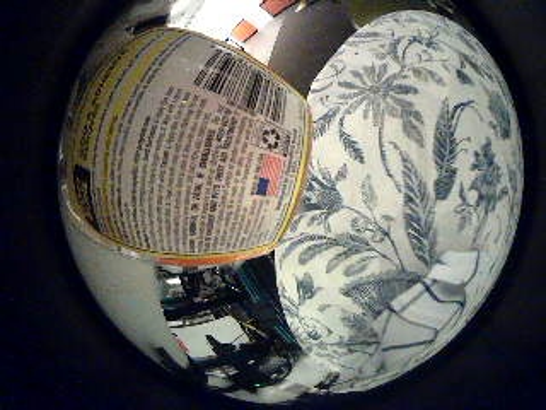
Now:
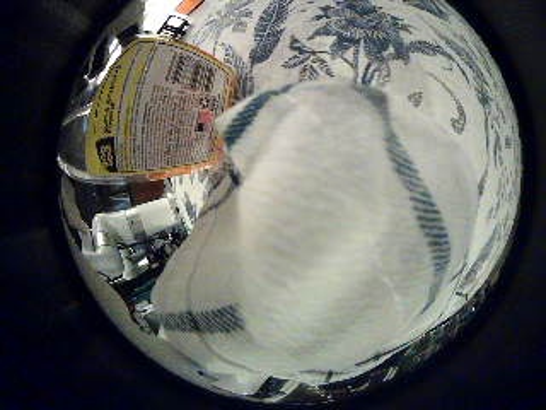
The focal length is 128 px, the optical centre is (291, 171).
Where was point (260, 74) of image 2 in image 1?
[439, 212]
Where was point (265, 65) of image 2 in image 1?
[444, 204]
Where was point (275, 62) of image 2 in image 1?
[451, 203]
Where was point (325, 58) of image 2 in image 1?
[471, 211]
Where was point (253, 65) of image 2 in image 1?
[436, 201]
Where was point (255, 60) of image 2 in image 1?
[437, 196]
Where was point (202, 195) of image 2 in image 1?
[343, 286]
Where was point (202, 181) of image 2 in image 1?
[350, 277]
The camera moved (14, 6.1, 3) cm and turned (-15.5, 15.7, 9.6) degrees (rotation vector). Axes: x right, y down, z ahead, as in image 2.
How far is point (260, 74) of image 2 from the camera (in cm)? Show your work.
In image 1: (439, 212)
Lens distortion: too large to triangulate
Depth by eye ≈ 7.7 cm
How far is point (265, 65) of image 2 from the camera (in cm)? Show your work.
In image 1: (444, 204)
Lens distortion: too large to triangulate
Depth by eye ≈ 7.4 cm
